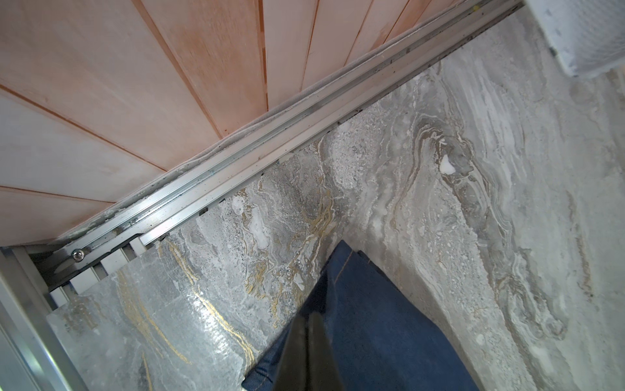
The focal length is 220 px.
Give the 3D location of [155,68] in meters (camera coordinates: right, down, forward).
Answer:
(-0.098, -0.080, 0.142)

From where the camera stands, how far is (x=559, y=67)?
288 mm

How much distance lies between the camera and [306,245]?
222 millimetres

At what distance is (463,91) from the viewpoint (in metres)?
0.265

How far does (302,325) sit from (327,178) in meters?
0.163

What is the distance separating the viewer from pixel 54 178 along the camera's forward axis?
0.169 metres

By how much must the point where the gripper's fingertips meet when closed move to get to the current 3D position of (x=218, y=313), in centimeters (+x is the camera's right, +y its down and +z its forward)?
(-8.3, 4.9, 11.0)

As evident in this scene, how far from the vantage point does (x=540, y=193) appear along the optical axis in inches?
10.39

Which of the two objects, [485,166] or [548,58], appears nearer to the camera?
[485,166]

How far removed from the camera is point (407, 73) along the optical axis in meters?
0.258

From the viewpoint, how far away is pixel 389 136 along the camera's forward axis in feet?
0.806

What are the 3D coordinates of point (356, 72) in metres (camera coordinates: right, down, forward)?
(0.063, -0.151, 0.278)

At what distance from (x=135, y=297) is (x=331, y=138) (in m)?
0.234

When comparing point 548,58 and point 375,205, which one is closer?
point 375,205

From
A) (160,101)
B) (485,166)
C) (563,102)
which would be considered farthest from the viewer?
(563,102)

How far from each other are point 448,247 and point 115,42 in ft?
1.028

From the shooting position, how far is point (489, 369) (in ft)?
0.765

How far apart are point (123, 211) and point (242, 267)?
149 mm

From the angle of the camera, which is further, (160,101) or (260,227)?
(260,227)

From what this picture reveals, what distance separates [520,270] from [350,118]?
0.253 metres

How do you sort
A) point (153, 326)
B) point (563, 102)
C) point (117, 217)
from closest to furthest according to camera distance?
point (153, 326)
point (117, 217)
point (563, 102)

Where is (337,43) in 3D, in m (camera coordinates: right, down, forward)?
(0.033, -0.157, 0.236)

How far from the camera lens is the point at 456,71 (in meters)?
0.266

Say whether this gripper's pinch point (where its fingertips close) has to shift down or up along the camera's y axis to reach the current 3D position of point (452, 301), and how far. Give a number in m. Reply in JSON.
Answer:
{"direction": "down", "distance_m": 0.052}

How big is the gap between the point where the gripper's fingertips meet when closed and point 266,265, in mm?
126

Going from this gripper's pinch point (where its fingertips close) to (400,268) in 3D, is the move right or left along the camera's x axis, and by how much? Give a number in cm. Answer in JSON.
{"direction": "right", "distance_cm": 9.9}

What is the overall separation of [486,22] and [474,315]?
33.9 cm
